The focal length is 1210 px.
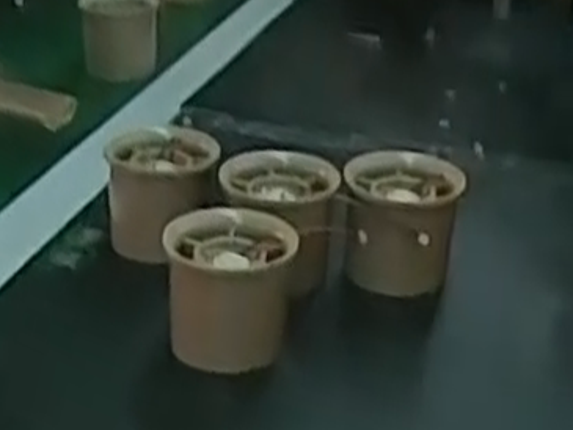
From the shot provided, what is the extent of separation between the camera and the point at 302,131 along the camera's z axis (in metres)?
0.775

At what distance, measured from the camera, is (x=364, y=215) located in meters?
0.556

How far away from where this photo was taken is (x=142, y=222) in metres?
0.589

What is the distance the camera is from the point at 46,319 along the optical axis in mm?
528

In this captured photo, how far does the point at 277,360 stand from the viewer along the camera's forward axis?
53.3 centimetres

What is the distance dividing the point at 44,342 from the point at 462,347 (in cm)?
19.4

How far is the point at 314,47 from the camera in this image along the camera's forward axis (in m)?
0.919

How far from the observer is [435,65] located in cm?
89.6

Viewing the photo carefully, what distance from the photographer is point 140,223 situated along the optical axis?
0.590m

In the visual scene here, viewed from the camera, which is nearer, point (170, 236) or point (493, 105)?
point (170, 236)

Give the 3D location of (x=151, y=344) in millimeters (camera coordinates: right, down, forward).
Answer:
(-59, 57, 528)

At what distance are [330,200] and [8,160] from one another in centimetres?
36.6

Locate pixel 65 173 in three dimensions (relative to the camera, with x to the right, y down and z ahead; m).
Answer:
(-0.130, -0.025, 0.708)

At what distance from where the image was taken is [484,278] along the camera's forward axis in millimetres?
603

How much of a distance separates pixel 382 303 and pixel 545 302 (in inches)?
3.36

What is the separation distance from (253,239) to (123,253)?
4.22 inches

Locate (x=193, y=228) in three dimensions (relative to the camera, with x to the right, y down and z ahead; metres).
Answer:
(-0.040, 0.006, 0.521)

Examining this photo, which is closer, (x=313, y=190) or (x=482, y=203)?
(x=313, y=190)

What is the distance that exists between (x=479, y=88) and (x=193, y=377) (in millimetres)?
433

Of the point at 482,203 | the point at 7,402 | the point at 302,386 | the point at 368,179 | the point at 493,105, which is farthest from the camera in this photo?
the point at 493,105

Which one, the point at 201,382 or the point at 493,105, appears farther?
the point at 493,105

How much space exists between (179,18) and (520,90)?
1.250ft

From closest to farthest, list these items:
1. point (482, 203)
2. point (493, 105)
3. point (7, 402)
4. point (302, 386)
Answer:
point (7, 402) → point (302, 386) → point (482, 203) → point (493, 105)
